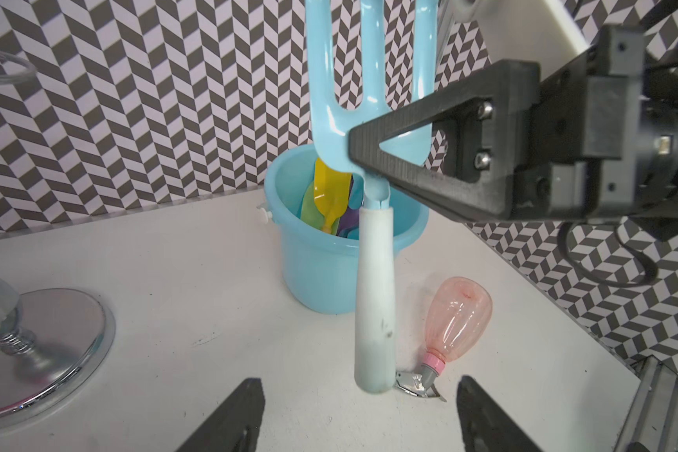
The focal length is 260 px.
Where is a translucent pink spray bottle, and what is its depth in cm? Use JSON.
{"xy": [460, 313], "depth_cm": 39.7}
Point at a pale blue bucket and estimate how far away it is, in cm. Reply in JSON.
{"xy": [319, 255], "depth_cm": 32.1}
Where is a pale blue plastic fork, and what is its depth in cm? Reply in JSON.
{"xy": [334, 121], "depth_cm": 13.8}
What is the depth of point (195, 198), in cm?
56.5
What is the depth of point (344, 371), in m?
0.36
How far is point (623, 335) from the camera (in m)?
0.50
